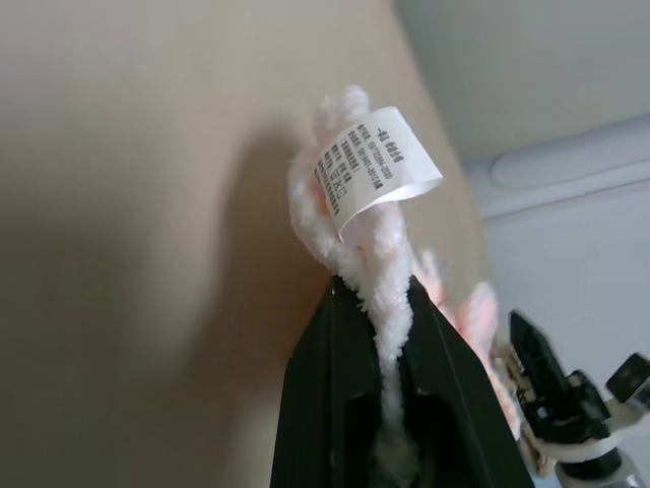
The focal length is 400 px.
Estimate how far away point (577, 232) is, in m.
0.812
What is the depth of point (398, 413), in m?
0.064
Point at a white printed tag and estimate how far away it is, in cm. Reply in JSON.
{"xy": [375, 169], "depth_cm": 8.9}
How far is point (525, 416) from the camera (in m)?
0.338
